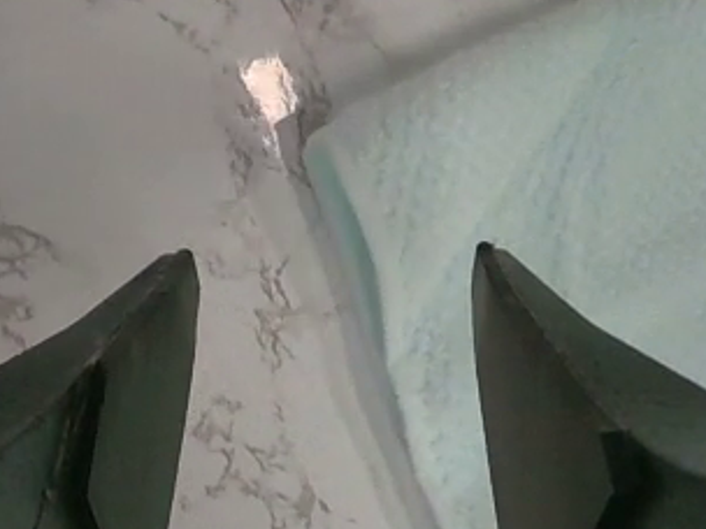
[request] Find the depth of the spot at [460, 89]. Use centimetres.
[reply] 20.8 cm
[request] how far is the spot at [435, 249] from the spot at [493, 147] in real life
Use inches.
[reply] 1.1 in
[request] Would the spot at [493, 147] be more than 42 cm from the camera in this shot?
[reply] no
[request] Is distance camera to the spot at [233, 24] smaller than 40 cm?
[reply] yes
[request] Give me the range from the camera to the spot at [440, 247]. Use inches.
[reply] 8.5 in
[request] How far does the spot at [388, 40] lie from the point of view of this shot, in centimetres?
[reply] 19.8 cm
